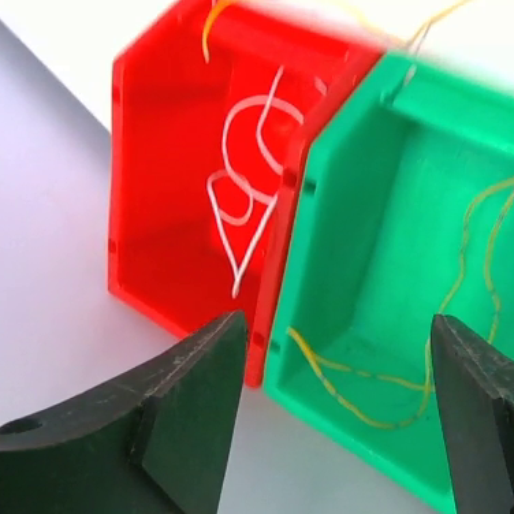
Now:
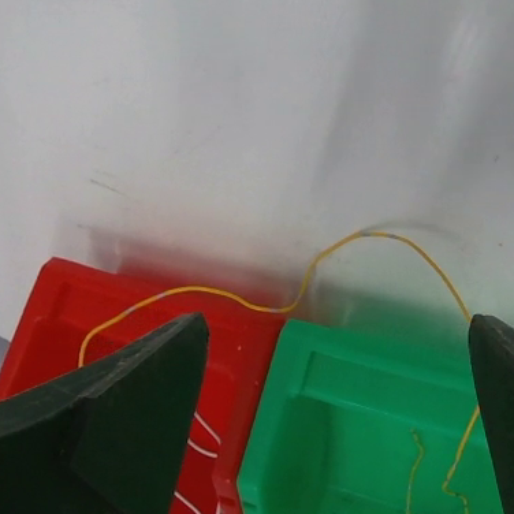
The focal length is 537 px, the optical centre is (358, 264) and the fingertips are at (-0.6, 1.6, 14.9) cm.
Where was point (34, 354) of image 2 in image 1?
[161, 44]
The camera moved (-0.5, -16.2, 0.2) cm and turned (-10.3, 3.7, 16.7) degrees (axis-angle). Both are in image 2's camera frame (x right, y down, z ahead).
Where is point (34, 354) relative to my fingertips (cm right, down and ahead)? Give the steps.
Match in image 1: (161, 44)
Lens distortion: small
Corrected for the turn = (161, 44) rotated by (10.3, -3.7, -16.7) degrees = (24, -4)
Shift in y = -4 − 354 = -358 px
Pixels from centre = -4 − 264 = -268 px
Depth = (focal length × move down − pixels from centre × move ahead) ÷ shift = (537 × (-16.2) − (-268) × 0.2) ÷ (-358) = (-8699.4 − (-53.6)) ÷ (-358) = -8645.8 ÷ (-358) = 24.2 cm
Right of the camera ≈ -14.8 cm
Down from the camera ≈ 4.1 cm
Offset = (right, down, depth) − fingertips = (-14.8, 4.1, 24.2) − (-0.6, 1.6, 14.9) = (-14.2, 2.5, 9.3) cm
Between the fingers? no
